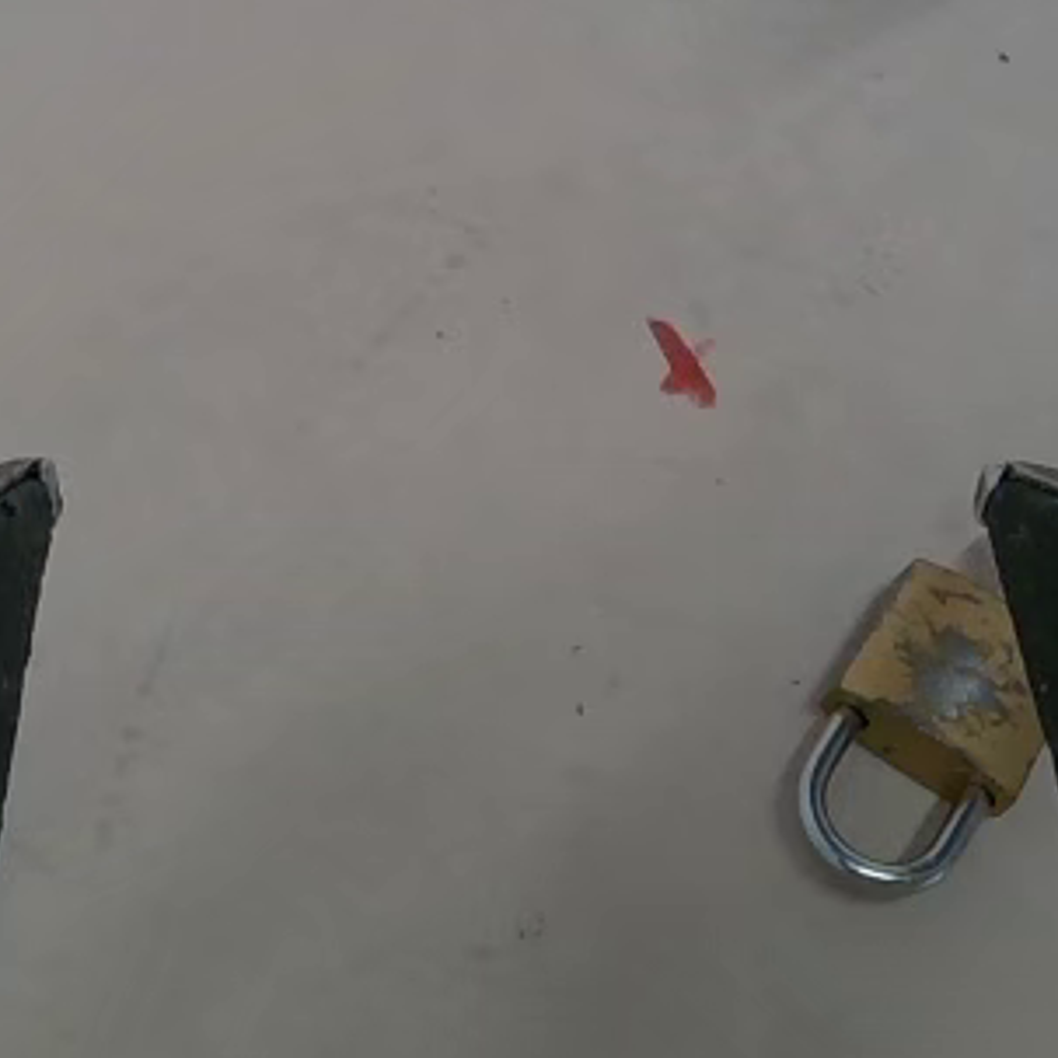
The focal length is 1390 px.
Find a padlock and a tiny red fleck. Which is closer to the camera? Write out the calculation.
Padlock: pixel (934, 689), depth ≈ 15.7 cm
Tiny red fleck: pixel (682, 364), depth ≈ 19.5 cm
Comparison: 15.7 < 19.5
Closer: padlock
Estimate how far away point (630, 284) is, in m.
0.202
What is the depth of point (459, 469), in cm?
18.5
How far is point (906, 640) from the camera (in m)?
0.160
